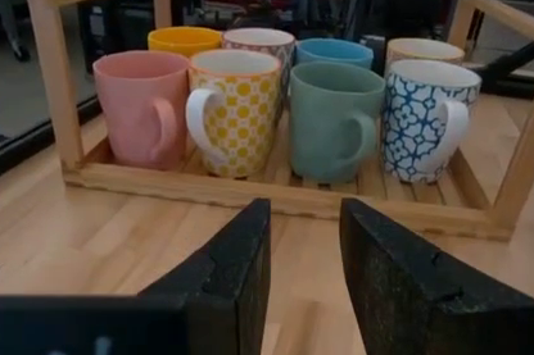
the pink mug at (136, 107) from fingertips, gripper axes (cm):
left by 12.9, then down by 3.2, then forward by 25.2
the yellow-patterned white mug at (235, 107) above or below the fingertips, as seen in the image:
above
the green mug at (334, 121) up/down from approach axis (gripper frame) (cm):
down by 4.3
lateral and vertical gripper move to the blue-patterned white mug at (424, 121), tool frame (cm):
right by 12.4, then down by 4.8
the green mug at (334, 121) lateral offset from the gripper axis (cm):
right by 4.1
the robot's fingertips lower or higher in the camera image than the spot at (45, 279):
higher
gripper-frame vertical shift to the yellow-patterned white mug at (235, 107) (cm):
down by 3.2
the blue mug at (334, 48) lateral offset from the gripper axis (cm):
right by 6.1
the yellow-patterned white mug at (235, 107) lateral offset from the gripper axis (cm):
left by 4.4
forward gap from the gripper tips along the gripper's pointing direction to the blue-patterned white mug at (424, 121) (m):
0.264
